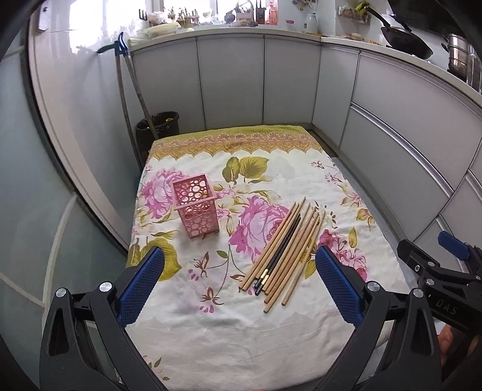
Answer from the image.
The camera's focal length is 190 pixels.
Along whichever side is longest, how long is the pink lattice holder? Reply in plain English.
Approximately 0.121 metres.

open gripper how much for the pink lattice holder? Reply in plain English.
0.068 metres

How far from the camera would you say the black bin is? Reply in plain English.
Close to 0.852 metres.

Depth estimate for the wooden chopstick at (313, 242), please. Reply in plain English.
Approximately 0.355 metres.

